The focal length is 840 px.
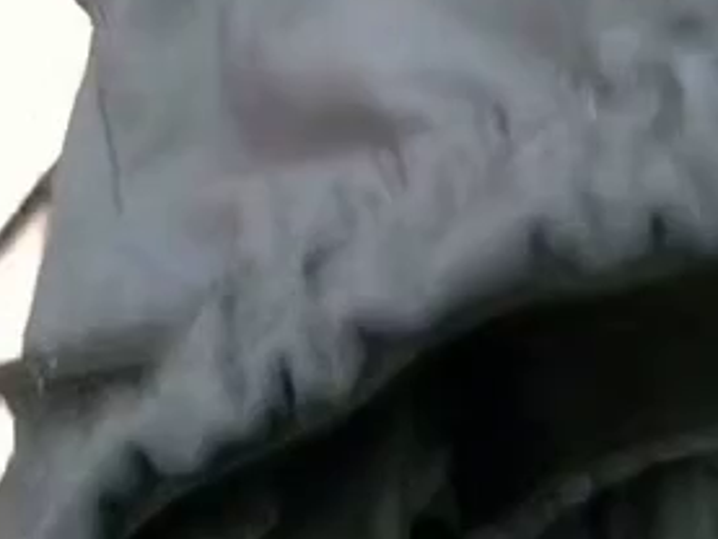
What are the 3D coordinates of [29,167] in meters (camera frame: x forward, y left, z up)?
(0.232, 0.087, 0.027)

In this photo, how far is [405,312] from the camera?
75 mm

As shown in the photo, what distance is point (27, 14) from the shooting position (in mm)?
276

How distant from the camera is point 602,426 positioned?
9.5 centimetres

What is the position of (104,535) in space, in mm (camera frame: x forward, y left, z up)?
(75, 22, -23)

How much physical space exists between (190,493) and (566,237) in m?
0.04

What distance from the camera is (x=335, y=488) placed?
0.07 m

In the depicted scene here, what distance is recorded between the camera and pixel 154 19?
0.637 feet

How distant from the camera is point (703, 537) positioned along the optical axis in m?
0.08

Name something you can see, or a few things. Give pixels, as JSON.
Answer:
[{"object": "waistband", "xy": [574, 498]}]

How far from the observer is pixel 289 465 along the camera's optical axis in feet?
0.26

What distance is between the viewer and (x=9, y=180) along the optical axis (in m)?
0.23
